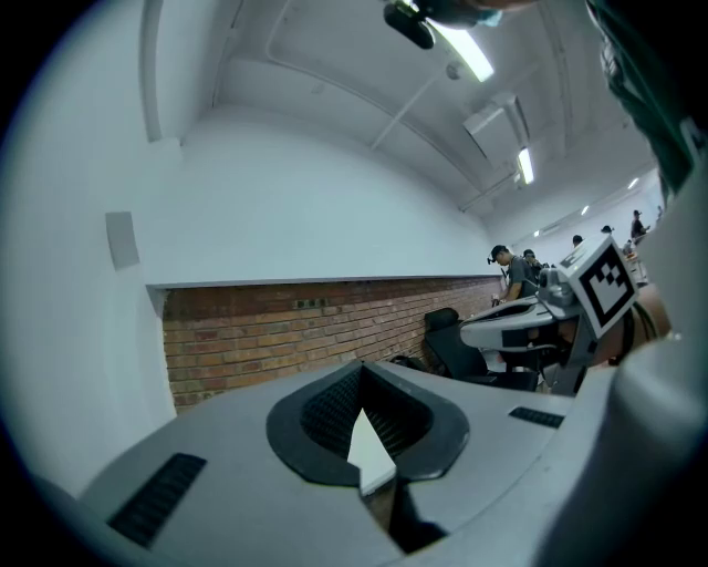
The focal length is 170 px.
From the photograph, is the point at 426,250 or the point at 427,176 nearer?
the point at 426,250

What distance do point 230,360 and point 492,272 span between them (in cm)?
411.8

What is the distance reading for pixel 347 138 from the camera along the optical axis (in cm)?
149.9

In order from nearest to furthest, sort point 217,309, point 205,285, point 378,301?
point 205,285 < point 217,309 < point 378,301

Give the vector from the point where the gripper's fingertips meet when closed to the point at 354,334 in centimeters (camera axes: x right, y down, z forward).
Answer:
(-1.9, 27.9, 92.3)

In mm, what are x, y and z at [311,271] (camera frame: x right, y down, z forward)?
(-233, -56, 851)

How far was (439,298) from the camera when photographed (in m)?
1.681

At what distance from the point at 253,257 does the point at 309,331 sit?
0.485 meters

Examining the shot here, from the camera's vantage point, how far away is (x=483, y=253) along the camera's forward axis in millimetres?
2854

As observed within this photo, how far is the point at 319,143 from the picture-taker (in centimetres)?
121.8

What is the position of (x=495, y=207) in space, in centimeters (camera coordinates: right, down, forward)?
(374.7, -203.0, 352.6)

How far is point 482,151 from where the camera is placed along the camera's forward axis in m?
1.669

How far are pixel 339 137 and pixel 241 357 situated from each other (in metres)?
2.047

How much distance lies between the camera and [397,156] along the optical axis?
6.489ft

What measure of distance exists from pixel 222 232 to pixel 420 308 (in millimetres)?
1537

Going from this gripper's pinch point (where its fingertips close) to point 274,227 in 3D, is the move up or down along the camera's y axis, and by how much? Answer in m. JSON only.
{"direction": "up", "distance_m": 0.344}

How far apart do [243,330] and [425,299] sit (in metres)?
1.466

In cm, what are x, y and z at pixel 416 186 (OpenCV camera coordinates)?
(79.8, -127.5, 196.9)

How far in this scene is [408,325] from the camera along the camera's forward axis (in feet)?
4.288

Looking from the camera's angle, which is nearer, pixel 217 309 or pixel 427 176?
pixel 217 309

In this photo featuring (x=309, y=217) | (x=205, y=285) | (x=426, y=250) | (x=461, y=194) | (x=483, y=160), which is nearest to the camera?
(x=205, y=285)

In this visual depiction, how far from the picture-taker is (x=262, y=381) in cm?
68.6

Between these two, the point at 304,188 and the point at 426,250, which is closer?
the point at 304,188

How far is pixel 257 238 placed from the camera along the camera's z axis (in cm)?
74.1

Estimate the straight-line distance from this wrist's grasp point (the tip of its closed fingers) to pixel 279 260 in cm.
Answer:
78.4

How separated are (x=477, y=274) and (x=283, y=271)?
8.657ft

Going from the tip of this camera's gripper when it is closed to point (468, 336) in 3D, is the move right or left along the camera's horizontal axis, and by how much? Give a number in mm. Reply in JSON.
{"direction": "right", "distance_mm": 119}
